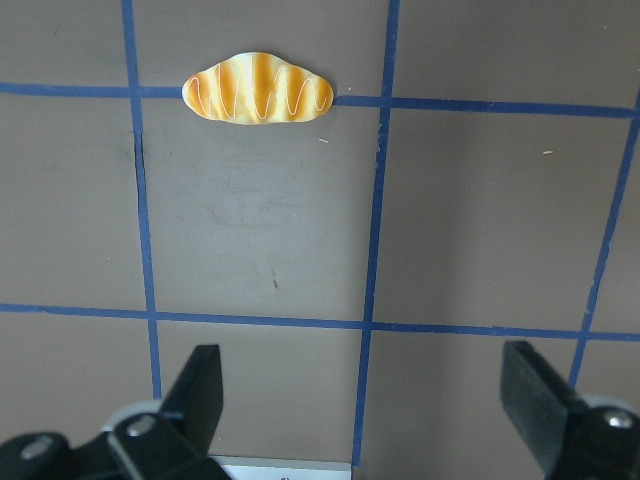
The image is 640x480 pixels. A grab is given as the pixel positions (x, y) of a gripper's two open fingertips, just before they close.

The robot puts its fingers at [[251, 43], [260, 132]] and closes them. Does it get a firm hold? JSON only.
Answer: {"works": true}

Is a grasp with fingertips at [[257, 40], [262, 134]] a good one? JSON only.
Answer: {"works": true}

